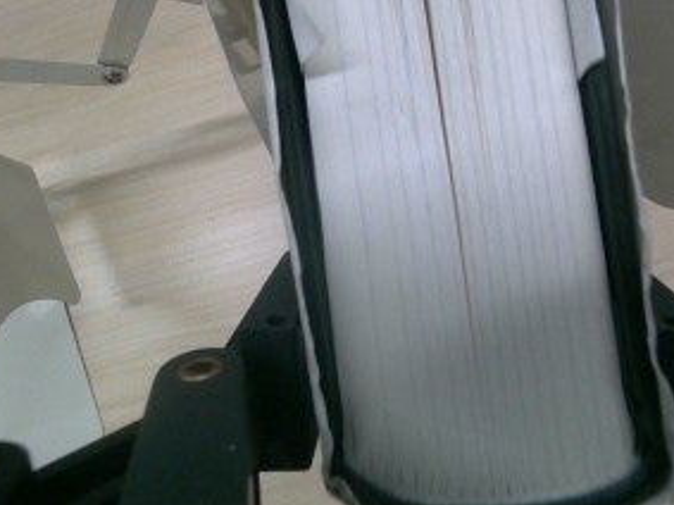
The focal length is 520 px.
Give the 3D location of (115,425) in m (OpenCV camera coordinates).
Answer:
(-0.112, 0.088, 0.280)

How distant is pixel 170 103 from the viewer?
0.964ft

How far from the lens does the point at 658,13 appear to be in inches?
4.21

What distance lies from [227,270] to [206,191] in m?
0.044

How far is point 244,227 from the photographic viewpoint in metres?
0.281

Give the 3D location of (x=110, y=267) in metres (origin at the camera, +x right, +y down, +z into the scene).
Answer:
(-0.118, 0.008, 0.289)

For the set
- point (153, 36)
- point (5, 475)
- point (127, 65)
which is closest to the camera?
point (5, 475)

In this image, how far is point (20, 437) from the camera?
0.933 feet

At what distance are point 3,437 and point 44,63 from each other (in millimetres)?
190

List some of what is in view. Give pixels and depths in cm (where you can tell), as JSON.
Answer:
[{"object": "scissor links", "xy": [25, 67], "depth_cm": 21.1}, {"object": "thick book", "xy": [467, 256]}]

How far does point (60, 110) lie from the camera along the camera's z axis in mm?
302

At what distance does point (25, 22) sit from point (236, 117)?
0.440 ft

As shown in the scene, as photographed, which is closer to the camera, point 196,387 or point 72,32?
point 196,387

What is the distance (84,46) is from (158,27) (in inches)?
1.68

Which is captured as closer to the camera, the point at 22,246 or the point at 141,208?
the point at 22,246

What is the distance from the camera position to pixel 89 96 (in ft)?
0.985

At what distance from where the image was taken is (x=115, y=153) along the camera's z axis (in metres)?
0.295

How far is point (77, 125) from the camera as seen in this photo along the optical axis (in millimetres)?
299
